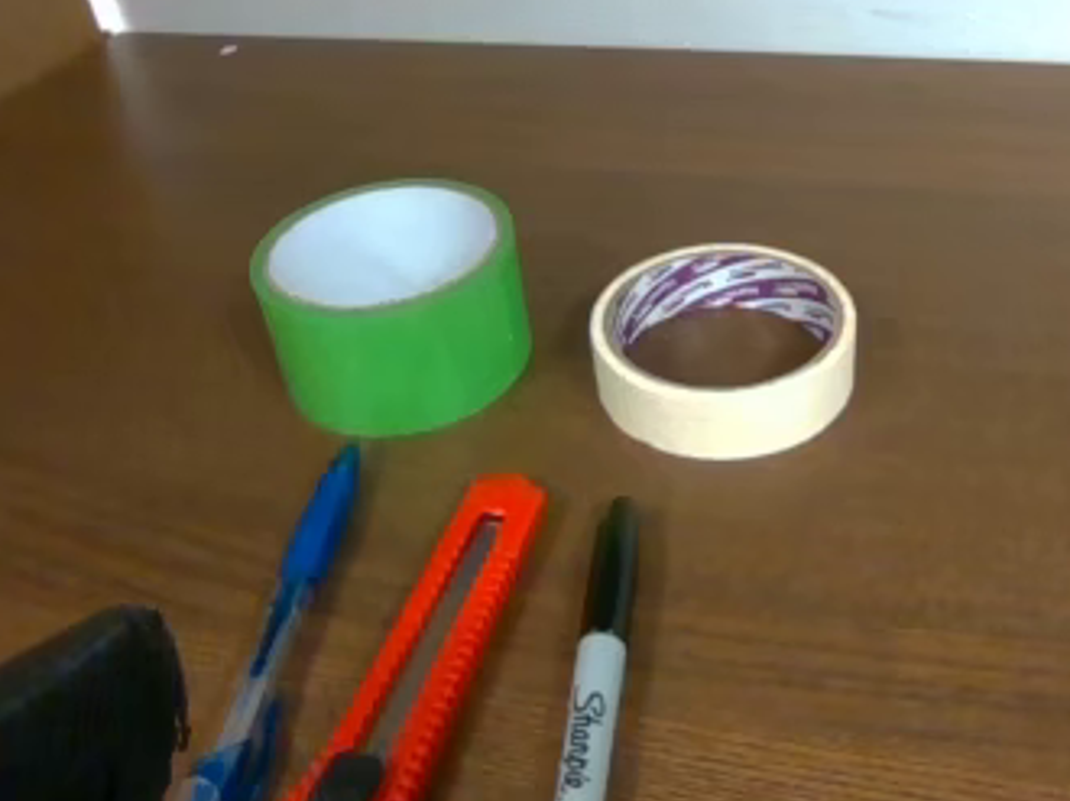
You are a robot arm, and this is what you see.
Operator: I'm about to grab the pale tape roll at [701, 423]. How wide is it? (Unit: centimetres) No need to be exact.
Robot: ~8 centimetres.
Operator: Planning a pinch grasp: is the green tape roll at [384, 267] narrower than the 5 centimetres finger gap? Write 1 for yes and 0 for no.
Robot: 0
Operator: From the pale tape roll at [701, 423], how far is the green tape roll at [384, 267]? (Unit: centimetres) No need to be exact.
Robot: ~14 centimetres.
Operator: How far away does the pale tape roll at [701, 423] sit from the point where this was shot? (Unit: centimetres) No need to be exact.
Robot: ~33 centimetres.
